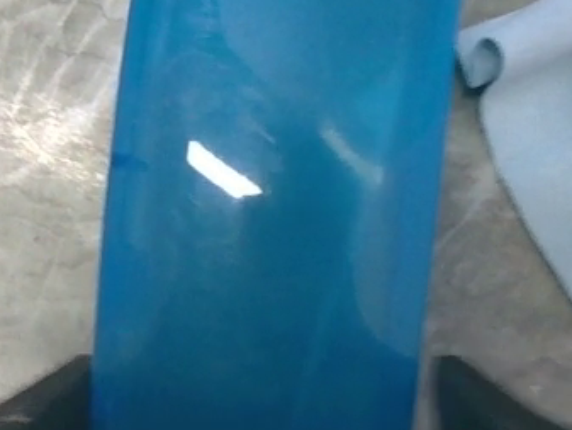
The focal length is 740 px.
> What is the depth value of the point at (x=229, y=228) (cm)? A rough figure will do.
12
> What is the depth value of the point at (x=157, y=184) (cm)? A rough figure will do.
12
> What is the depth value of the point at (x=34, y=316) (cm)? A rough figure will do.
15
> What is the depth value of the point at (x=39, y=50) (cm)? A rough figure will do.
15
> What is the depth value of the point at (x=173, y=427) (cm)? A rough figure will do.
12
